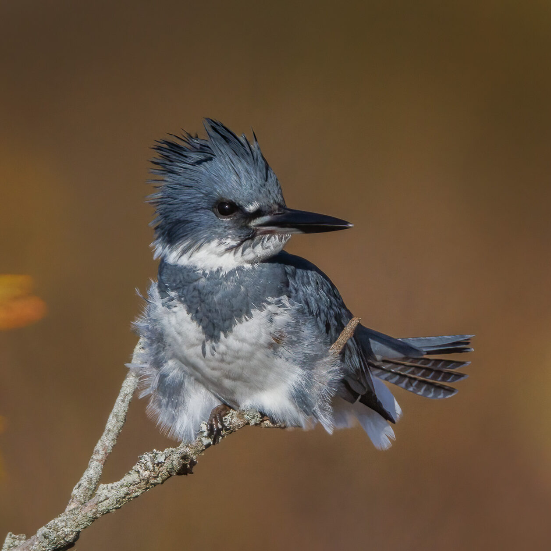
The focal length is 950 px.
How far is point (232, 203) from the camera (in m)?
0.492
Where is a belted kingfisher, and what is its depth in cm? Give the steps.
Position in the image: (261, 306)
Edges: (151, 171), (385, 447)
Size in pixels = √((385 - 151)² + (447 - 171)²) = 362 px
Actual size ≈ 19.5 cm
Depth = focal length · actual size / size in pixels = 950 · 19.5 / 362 = 51.2 cm
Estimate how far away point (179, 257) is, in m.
0.510
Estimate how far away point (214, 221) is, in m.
0.494
